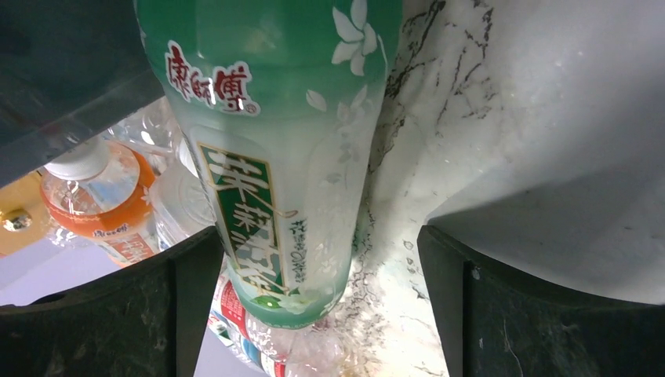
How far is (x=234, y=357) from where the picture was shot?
2.596 ft

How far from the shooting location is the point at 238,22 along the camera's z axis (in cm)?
6.4

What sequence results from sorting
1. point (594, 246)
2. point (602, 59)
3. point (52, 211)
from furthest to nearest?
point (52, 211), point (594, 246), point (602, 59)

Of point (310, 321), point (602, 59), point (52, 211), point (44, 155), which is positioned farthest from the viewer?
point (52, 211)

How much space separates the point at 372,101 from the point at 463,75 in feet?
0.106

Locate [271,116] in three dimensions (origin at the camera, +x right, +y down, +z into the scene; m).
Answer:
(-0.014, -0.017, 0.077)

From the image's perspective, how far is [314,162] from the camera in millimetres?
91

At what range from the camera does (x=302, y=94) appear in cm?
7.4

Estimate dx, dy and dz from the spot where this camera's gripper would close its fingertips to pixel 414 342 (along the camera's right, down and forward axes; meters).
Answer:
(0.059, 0.081, 0.074)

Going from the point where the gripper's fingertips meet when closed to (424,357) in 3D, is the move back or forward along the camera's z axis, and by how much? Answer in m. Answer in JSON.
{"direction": "forward", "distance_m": 0.077}

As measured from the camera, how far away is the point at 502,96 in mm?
96

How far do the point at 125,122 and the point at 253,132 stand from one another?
14.9 cm

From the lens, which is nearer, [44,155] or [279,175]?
[279,175]

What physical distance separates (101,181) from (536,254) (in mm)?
226

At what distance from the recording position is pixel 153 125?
0.191m

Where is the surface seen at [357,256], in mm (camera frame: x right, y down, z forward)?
(14, 40, 206)

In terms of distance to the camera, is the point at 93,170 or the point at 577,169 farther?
the point at 93,170

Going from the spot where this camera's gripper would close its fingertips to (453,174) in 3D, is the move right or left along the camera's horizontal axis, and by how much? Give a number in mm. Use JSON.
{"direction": "right", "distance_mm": 50}

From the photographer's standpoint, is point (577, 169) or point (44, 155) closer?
point (577, 169)

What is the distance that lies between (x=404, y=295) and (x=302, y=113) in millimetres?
150

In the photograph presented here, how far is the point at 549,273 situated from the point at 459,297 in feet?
0.138

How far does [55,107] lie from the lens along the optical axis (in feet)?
0.366

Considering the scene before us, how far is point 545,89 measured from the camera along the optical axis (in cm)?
8.7

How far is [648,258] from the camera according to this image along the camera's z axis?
95 millimetres

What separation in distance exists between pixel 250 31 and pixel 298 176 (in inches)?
1.55

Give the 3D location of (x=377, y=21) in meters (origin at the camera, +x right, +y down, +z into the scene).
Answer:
(0.009, -0.036, 0.073)

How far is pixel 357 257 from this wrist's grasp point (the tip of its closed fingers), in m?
0.065
